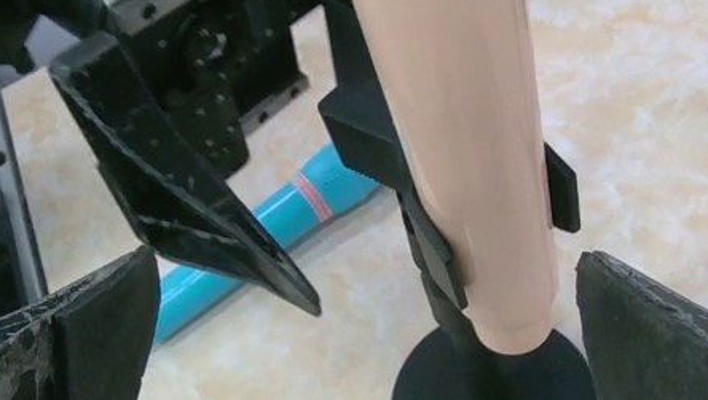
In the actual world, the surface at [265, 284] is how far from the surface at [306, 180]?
~202 mm
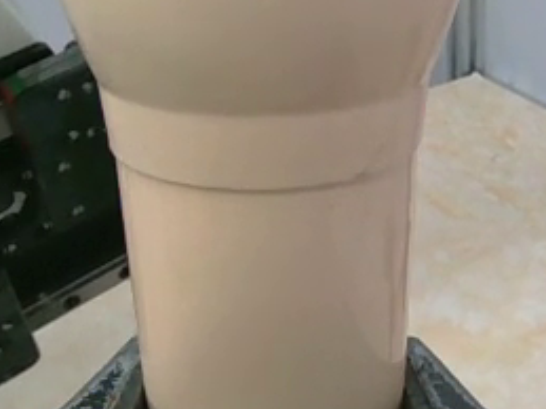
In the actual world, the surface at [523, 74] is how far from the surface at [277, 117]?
~905 mm
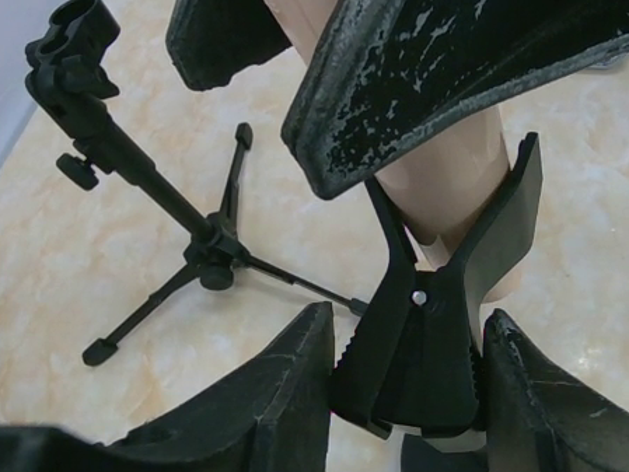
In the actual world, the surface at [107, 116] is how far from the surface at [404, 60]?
~267 mm
